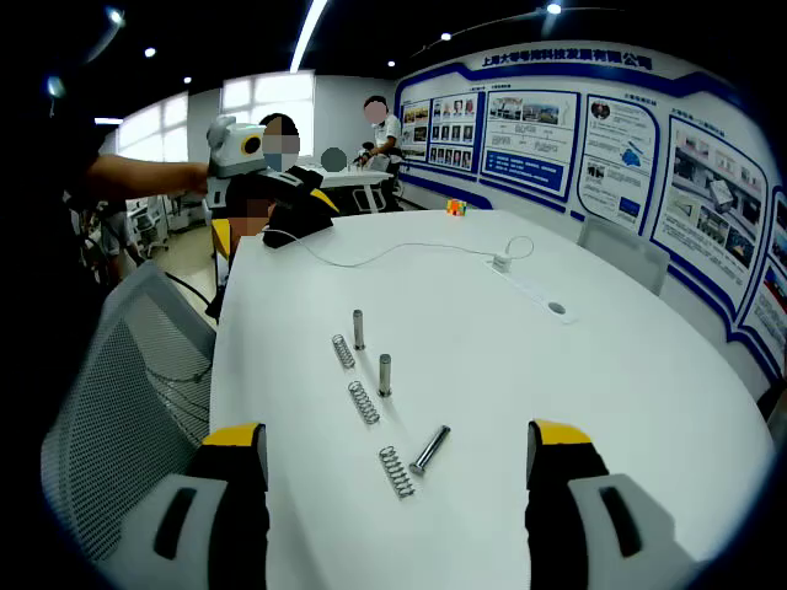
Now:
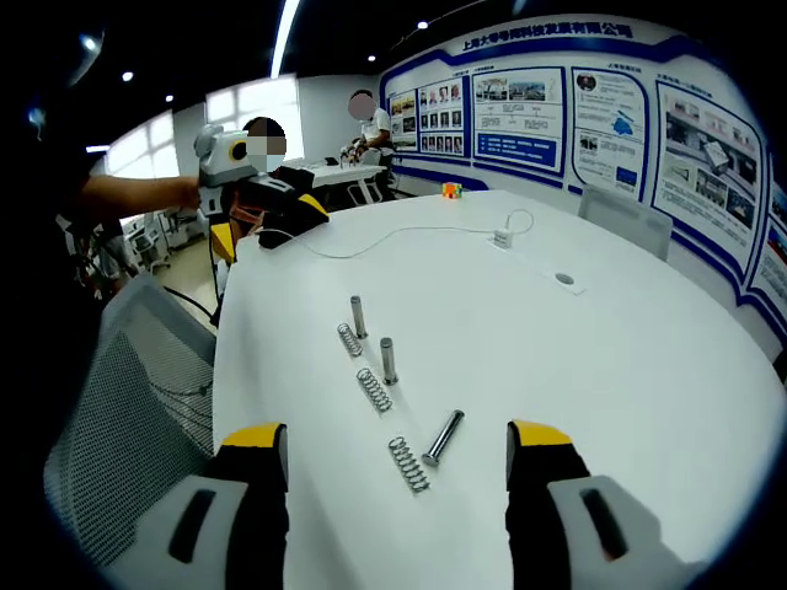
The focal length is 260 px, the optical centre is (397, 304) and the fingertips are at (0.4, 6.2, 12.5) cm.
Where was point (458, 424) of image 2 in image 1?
[444, 439]
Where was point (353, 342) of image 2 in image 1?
[346, 353]
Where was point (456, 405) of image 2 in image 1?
[444, 419]
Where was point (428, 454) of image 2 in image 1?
[415, 463]
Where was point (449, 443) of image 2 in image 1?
[435, 455]
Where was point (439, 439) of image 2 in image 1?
[426, 451]
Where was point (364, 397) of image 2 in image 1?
[354, 408]
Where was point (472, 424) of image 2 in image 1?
[458, 439]
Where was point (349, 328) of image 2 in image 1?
[344, 340]
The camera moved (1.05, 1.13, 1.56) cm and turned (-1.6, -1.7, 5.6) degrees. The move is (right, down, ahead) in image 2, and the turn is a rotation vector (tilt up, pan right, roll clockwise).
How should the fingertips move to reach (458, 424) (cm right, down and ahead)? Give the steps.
In image 1: (444, 439)
Lens distortion: too large to triangulate
Depth ≈ 21.9 cm
Right of the camera ≈ 5.6 cm
Down from the camera ≈ 11.2 cm
Offset = (right, down, depth) - fingertips = (5.6, 11.2, 21.9) - (0.4, 6.2, 12.5) = (5.2, 5.0, 9.4) cm
Between the fingers? no
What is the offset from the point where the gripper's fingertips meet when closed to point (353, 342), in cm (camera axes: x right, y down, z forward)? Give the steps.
In image 1: (346, 353)
Lens distortion: small
Without the rotation = (346, 353) rotated by (1.6, 1.7, -5.6) degrees = (359, 350)
Parallax in y = 350 - 342 = 8 px, too small to triangulate
Depth ≈ 31.0 cm
Right of the camera ≈ -5.4 cm
Down from the camera ≈ 4.6 cm
Offset = (right, down, depth) - fingertips = (-5.4, 4.6, 31.0) - (0.4, 6.2, 12.5) = (-5.8, -1.6, 18.5) cm
Between the fingers? no
